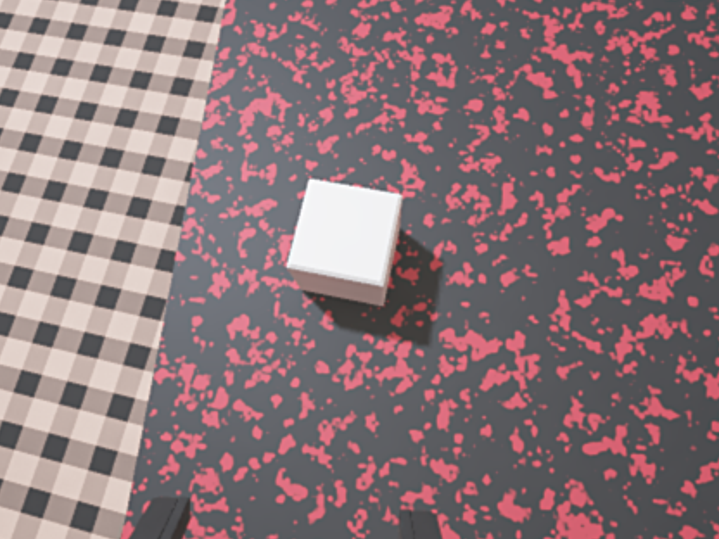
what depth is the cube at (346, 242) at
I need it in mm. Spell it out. Two hundred six millimetres
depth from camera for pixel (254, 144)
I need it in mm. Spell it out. Two hundred sixty-two millimetres
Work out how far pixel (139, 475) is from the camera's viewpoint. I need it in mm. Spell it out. Two hundred twenty millimetres
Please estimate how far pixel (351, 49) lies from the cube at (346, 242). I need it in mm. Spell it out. One hundred twenty-two millimetres
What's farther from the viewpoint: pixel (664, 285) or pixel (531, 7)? Pixel (531, 7)
